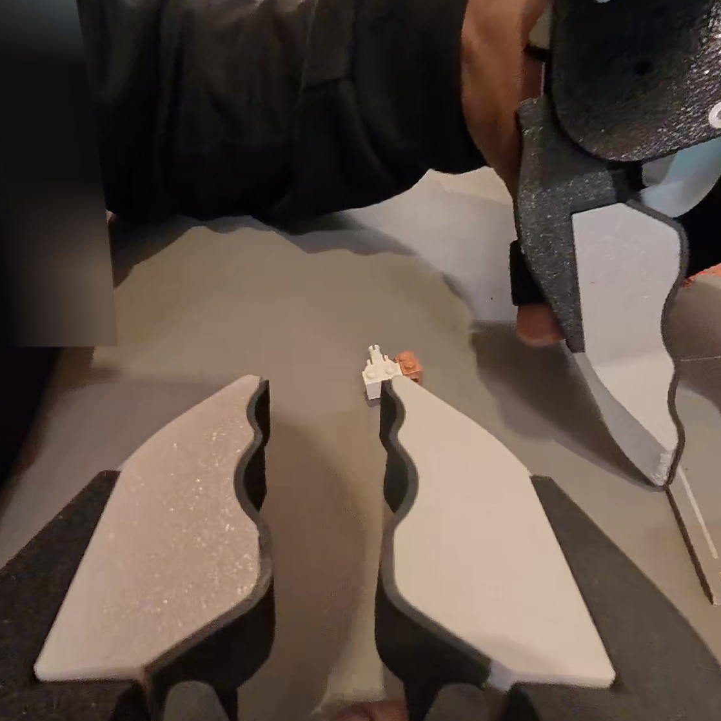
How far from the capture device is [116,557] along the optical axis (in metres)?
0.071

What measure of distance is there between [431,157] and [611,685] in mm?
242

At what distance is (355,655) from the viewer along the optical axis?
6.07 inches

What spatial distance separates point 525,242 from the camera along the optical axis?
0.162 meters

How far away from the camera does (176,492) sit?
8.4 cm

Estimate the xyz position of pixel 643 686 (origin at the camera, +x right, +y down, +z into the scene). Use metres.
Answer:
(0.033, 0.039, 0.060)

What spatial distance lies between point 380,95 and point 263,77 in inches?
3.00

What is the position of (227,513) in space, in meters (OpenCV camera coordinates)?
(-0.022, 0.025, 0.080)

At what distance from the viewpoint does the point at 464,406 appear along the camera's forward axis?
22.0 cm

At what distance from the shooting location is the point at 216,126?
0.310 metres

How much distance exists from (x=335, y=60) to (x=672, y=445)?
215mm

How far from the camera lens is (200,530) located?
7.7cm

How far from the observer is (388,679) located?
0.148 m

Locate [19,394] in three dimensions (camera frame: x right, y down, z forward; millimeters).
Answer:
(-178, 19, 256)

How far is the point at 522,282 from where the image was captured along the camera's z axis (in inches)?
7.32
